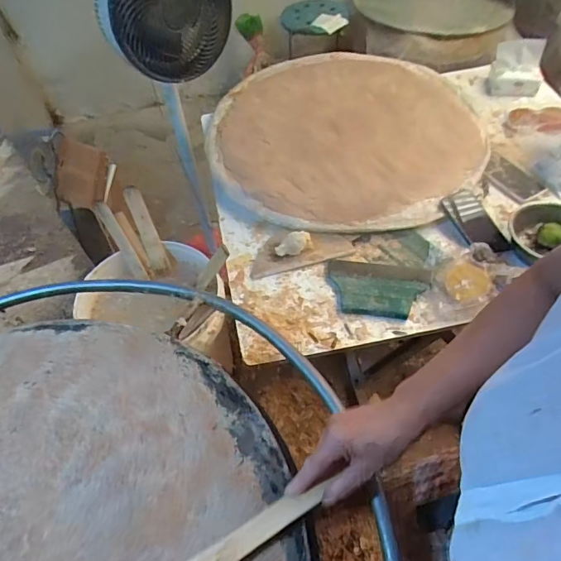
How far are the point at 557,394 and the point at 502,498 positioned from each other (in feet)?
0.263

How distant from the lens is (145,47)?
1002 millimetres

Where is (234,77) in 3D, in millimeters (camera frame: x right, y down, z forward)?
(-254, -1126, 2564)

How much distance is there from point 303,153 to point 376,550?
1031 mm

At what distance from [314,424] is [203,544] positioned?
72.8cm

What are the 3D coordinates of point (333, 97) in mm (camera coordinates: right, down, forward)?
(138, -473, 1194)

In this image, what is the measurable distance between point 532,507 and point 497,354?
19.3cm

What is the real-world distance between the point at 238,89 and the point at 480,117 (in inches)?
25.22

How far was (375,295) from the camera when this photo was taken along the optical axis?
88.1 cm

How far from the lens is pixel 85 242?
120.8 centimetres

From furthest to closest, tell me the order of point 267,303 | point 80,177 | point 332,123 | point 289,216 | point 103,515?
point 80,177, point 332,123, point 289,216, point 267,303, point 103,515

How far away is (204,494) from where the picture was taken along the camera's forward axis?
1.661 ft

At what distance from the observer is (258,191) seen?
1.013 m

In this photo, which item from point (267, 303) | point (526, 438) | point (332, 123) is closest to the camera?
point (526, 438)

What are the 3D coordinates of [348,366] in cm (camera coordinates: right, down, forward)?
(21.6, 27.4, 146.4)

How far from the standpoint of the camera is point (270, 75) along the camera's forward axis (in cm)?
124.2

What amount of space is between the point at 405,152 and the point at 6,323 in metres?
0.960

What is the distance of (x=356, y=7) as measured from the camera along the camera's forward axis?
2.248 meters

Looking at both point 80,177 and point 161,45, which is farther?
point 80,177

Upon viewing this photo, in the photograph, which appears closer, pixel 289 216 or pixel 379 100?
pixel 289 216

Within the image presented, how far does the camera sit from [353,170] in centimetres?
106.2

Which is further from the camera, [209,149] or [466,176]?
[209,149]

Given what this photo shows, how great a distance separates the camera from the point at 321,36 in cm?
203.9
